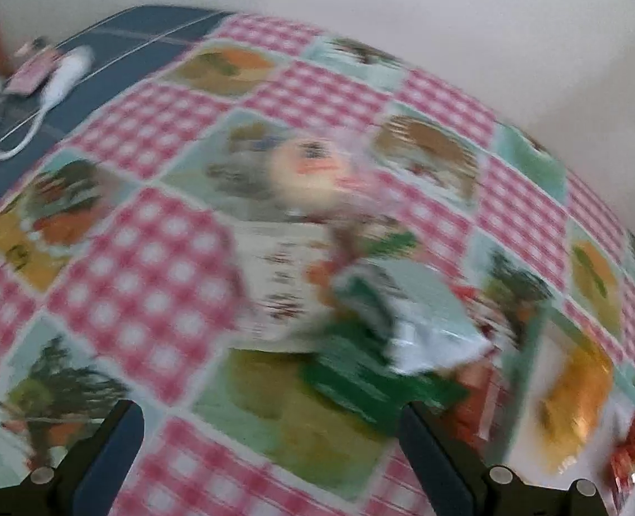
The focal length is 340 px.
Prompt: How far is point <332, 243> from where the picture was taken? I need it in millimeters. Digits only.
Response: 240

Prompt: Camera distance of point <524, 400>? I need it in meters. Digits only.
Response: 0.176

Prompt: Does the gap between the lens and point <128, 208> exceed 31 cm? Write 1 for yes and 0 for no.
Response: 0

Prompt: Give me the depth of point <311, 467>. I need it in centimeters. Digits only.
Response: 16.3

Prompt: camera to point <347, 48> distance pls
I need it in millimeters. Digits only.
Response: 375

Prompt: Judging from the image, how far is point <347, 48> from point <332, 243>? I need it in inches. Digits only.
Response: 11.5

